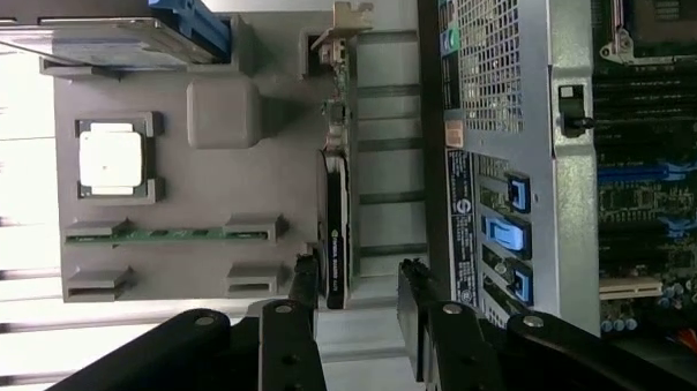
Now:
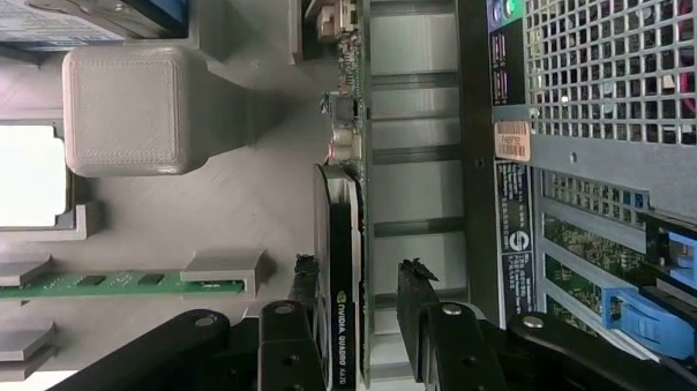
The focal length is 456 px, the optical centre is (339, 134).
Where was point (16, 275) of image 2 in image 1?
[108, 227]
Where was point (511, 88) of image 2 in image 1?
[453, 97]
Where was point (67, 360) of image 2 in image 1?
[138, 292]
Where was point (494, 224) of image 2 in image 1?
[446, 194]
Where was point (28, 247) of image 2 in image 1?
[113, 209]
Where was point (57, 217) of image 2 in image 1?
[134, 188]
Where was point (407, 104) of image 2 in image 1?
[385, 108]
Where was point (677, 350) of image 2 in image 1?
[517, 245]
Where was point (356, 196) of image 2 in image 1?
[344, 168]
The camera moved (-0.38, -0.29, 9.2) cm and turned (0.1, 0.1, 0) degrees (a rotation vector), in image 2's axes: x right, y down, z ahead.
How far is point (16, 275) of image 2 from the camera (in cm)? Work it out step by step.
Same point in image 1: (108, 227)
Lens distortion: small
Corrected for the turn = (108, 227) rotated by (-0.1, -0.1, 0) degrees = (107, 228)
Disparity in x = 107 - 16 = 91 px
Pixels from centre = 107 - 339 = -232 px
Depth = (focal length × move right - pixels from centre × move ahead) / disparity = (456 × (-0.38) - (-232) × 9.2) / 91 = (-173.28 - (-2134.4)) / 91 = 1961.12 / 91 = 21.6 cm
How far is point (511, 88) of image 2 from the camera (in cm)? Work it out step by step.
Same point in image 1: (453, 97)
Lens distortion: small
Corrected for the turn = (453, 97) rotated by (-0.1, -0.1, 0) degrees = (452, 98)
Disparity in x = 452 - 511 = -59 px
Pixels from centre = 452 - 339 = 113 px
Depth = (focal length × move right - pixels from centre × move ahead) / disparity = (456 × (-0.38) - 113 × 9.2) / (-59) = (-173.28 - 1039.6) / (-59) = -1212.88 / (-59) = 20.6 cm
